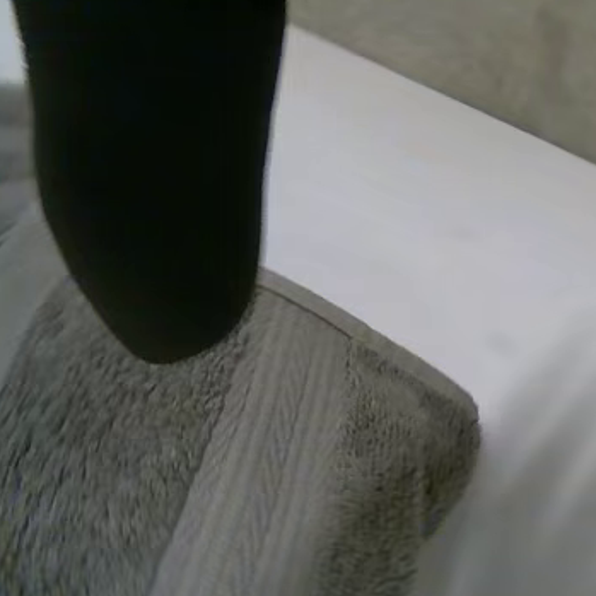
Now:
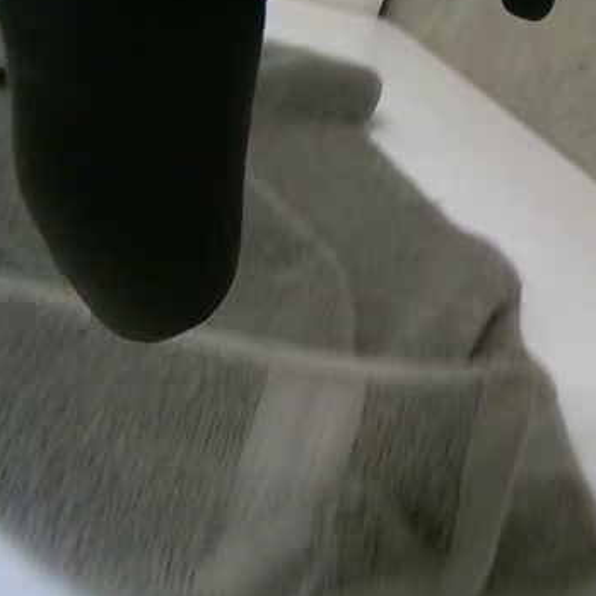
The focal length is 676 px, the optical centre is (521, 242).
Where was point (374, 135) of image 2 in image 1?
hidden
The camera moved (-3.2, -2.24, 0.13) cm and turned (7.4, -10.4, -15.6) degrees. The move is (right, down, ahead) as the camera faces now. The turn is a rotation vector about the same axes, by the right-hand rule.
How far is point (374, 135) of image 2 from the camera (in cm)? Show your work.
Same point in image 1: hidden, so can't triangulate
Depth ≈ 58.9 cm
